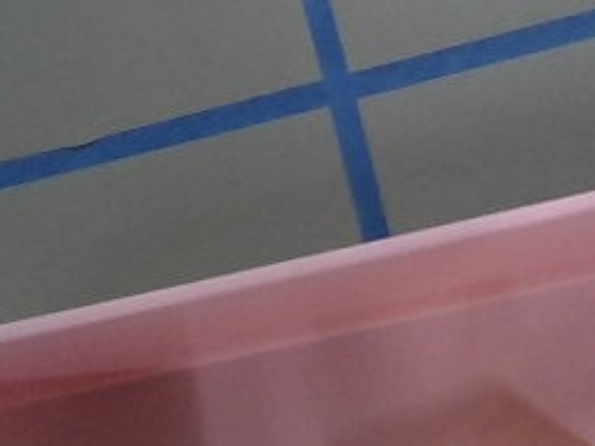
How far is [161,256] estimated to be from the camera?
37.3 centimetres

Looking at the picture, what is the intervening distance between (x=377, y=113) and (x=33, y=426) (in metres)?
0.159

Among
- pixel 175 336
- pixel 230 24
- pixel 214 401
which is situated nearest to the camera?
pixel 175 336

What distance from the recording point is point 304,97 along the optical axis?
1.233 ft

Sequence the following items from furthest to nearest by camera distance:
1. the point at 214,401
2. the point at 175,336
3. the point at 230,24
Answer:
the point at 230,24 > the point at 214,401 > the point at 175,336

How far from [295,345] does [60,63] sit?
13.7 cm

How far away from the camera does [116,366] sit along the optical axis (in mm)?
334

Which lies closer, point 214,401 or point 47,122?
point 214,401

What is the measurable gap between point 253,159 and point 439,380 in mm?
100

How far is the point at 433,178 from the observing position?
36.3 cm

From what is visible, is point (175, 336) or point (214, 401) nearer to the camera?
point (175, 336)

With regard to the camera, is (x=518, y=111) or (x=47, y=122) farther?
(x=47, y=122)

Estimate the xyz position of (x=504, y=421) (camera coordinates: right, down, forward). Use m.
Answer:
(0.067, 0.064, 0.343)

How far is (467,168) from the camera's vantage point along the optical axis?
36.2cm

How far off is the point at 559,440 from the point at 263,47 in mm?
169

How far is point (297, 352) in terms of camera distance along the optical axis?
1.167 feet

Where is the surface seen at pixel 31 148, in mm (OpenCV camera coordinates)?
(-97, -27, 388)

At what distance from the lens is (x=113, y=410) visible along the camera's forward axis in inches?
14.28

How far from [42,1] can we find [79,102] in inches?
1.70

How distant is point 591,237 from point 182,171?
0.503 feet

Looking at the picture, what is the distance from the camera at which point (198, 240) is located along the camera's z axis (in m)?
0.372

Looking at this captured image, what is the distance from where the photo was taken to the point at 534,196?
356 mm

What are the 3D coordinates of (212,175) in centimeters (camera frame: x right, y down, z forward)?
(-3.0, -1.7, 37.5)
